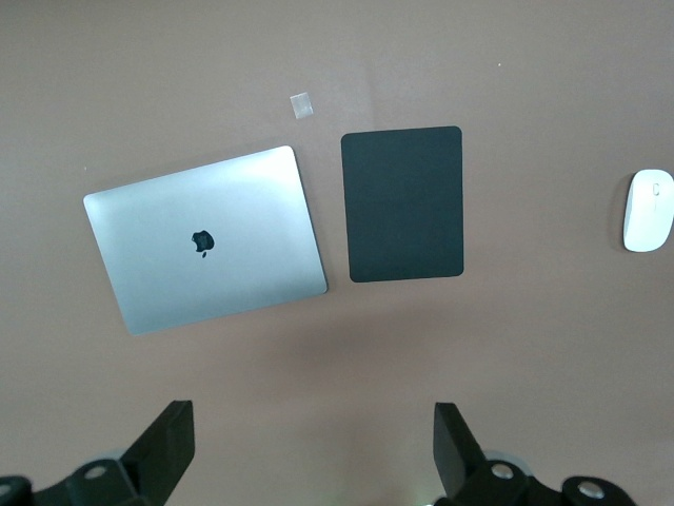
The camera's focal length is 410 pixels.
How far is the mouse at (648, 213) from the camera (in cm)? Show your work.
Actual size ≈ 11.1 cm
Edge pixels: (648, 170), (648, 251)
Apparent size = 251 - 170 = 81 px
Distance from the camera = focal length * actual size / apparent size = 410 * 11.1 / 81 = 56.2 cm
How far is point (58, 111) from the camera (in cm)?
55.1
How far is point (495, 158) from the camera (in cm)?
55.2
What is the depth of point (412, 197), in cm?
56.3
